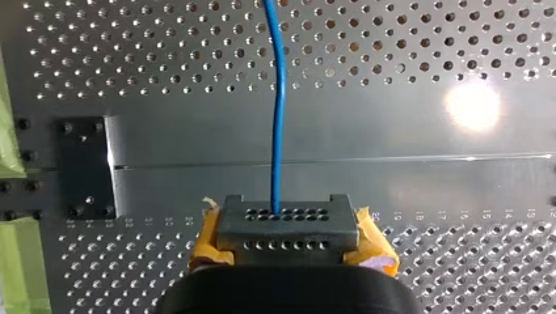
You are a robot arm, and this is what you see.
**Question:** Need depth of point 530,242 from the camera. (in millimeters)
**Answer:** I'd estimate 368 mm.

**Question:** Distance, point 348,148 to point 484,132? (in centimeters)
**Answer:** Around 11.9 cm.

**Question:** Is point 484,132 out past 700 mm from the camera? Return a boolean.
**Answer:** False

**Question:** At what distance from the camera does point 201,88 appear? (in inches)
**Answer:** It's about 14.1 in away.

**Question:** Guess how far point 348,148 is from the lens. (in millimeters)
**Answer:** The camera is 361 mm from point 348,148.

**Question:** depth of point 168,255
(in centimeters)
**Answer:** 39.3 cm, roughly.

